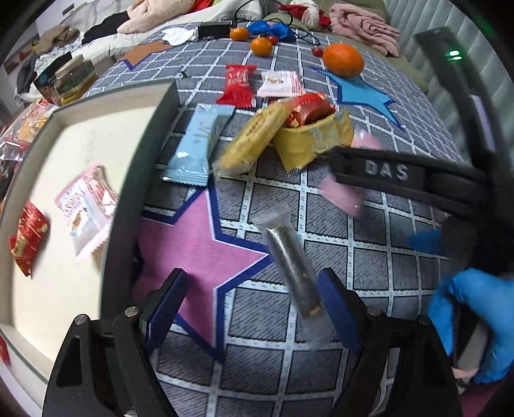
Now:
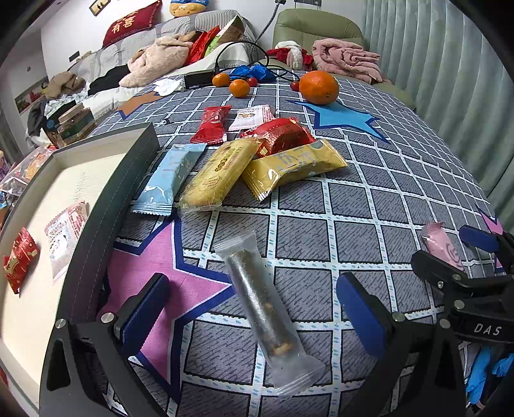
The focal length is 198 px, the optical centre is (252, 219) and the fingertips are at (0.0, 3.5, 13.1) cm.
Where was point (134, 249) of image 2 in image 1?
[167, 218]
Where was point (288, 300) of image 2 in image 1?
[314, 270]
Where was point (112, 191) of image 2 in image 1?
[140, 157]
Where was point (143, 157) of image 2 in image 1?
[167, 117]
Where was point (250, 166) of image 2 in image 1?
[283, 139]
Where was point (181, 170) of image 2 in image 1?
[212, 136]
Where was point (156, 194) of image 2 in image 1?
[189, 162]
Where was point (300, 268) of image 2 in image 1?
[324, 243]
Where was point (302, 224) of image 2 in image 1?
[327, 202]
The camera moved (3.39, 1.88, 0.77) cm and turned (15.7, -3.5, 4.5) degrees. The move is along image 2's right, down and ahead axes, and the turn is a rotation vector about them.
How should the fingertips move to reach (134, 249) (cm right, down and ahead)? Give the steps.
In image 1: (167, 218)
Lens distortion: too large to triangulate
Depth ~ 12.4 cm
Right of the camera ~ -8.6 cm
Down from the camera ~ 2.2 cm
From the fingertips = (right, down, depth) - fingertips = (-8.6, 2.2, 12.4) - (0.0, 3.5, 13.1) = (-8.6, -1.3, -0.7) cm
Is that point where the fingertips would close? no
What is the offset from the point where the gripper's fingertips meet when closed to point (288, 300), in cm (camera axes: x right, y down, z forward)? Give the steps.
In image 1: (314, 270)
Lens distortion: small
Without the rotation = (314, 270) rotated by (-15.7, 3.5, -4.5) degrees = (343, 329)
Disparity in x = 343 - 288 = 55 px
Pixels from centre = 343 - 252 = 91 px
Depth = (focal length * move right - pixels from centre * move ahead) / disparity = (198 * 3.39 - 91 * 0.77) / 55 = (671.22 - 70.07) / 55 = 601.15 / 55 = 10.9 cm
Right of the camera ~ 2.1 cm
Down from the camera ~ 4.8 cm
From the fingertips = (right, down, depth) - fingertips = (2.1, 4.8, 10.9) - (0.0, 3.5, 13.1) = (2.1, 1.3, -2.2) cm
Is that point where the fingertips would close? maybe
